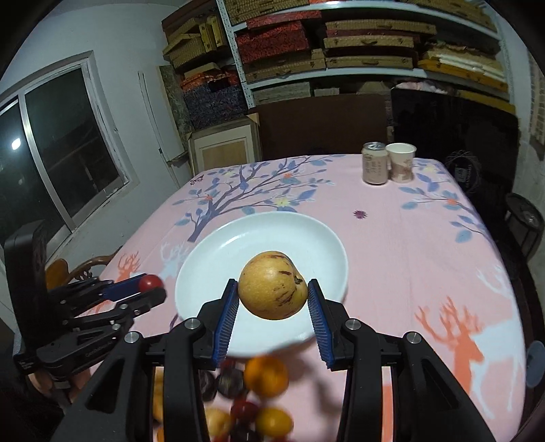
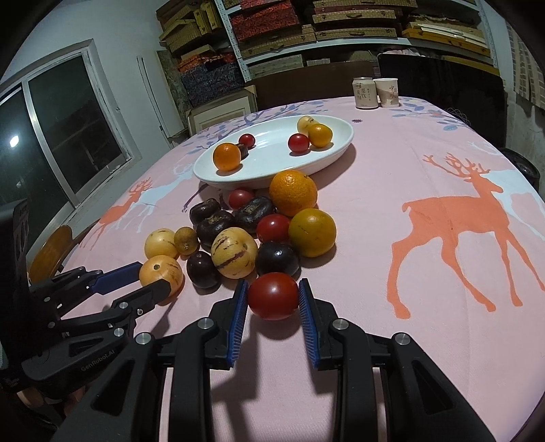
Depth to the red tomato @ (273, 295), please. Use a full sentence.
The red tomato @ (273, 295) lies at roughly 11.2 centimetres from the camera.
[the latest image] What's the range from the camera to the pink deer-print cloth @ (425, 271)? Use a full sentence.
The z-distance from the camera to the pink deer-print cloth @ (425, 271) is 12.3 centimetres.
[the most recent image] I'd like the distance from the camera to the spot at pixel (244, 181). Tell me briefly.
The spot at pixel (244, 181) sits 22.3 centimetres from the camera.
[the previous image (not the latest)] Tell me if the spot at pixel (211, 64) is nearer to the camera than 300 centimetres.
Yep
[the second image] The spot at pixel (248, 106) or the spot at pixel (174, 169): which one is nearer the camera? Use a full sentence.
Between the spot at pixel (248, 106) and the spot at pixel (174, 169), the lens is nearest to the spot at pixel (174, 169).
